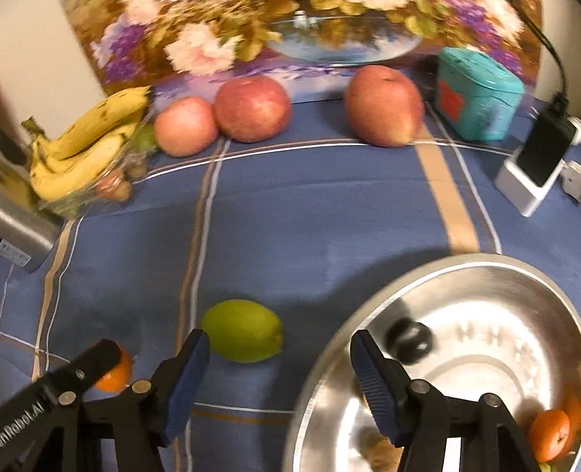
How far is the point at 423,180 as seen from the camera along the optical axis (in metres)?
0.20

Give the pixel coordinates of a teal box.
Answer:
[479, 93]

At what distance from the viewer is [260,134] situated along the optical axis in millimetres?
244

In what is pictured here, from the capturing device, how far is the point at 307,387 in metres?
0.12

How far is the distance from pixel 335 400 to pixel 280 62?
1.019ft

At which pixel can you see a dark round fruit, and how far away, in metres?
(410, 341), 0.129 metres

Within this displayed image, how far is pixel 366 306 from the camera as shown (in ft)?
0.44

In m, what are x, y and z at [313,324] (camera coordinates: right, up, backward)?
(0.015, -0.056, -0.162)

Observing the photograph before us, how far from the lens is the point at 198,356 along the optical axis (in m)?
0.09

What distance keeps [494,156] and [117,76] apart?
443 millimetres

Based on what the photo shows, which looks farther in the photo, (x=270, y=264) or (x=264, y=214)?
(x=264, y=214)

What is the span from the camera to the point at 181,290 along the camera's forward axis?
19.2 cm

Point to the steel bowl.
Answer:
[566, 302]

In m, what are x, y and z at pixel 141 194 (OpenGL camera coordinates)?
(-0.163, 0.050, -0.259)

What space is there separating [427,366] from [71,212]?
408mm

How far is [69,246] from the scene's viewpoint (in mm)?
251

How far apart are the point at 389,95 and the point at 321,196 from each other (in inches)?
4.15

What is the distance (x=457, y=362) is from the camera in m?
0.13

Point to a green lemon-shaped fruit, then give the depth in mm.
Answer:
(242, 330), 139 mm

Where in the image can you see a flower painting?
(301, 19)

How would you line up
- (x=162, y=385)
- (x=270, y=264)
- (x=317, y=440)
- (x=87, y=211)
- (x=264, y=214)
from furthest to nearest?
(x=87, y=211) → (x=264, y=214) → (x=270, y=264) → (x=317, y=440) → (x=162, y=385)

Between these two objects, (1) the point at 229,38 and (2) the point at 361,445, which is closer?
(2) the point at 361,445
